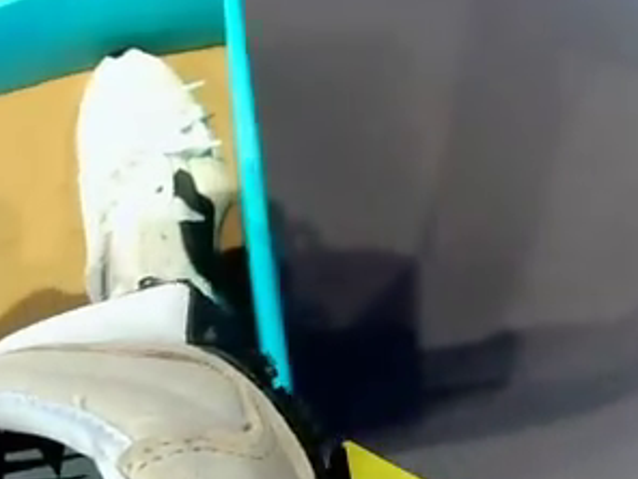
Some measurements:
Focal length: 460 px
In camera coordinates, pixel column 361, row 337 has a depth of 14.9 inches.
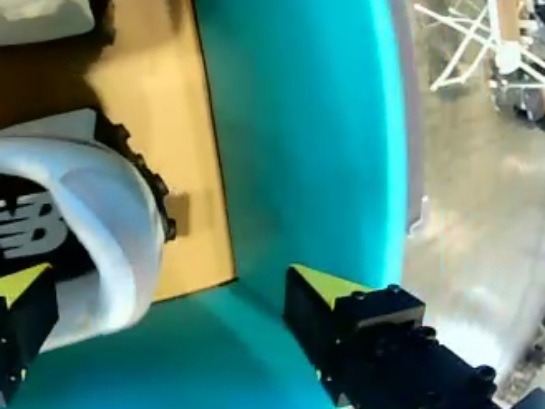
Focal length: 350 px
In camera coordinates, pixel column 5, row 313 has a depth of 2.5 inches.
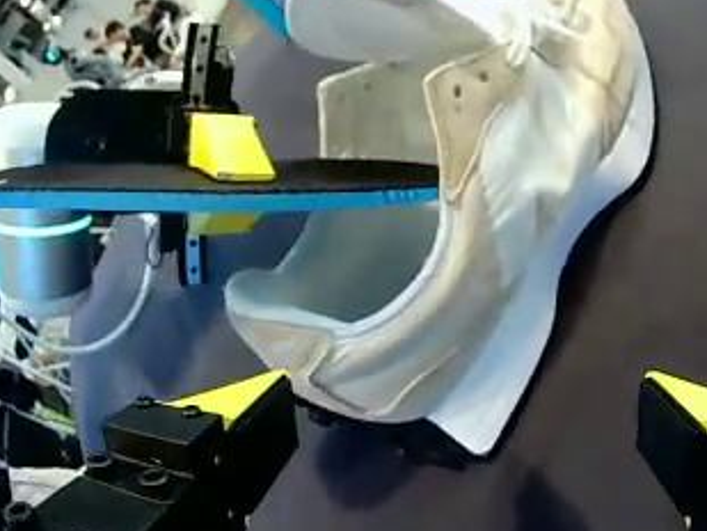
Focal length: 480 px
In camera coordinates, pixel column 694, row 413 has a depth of 2.9 inches.
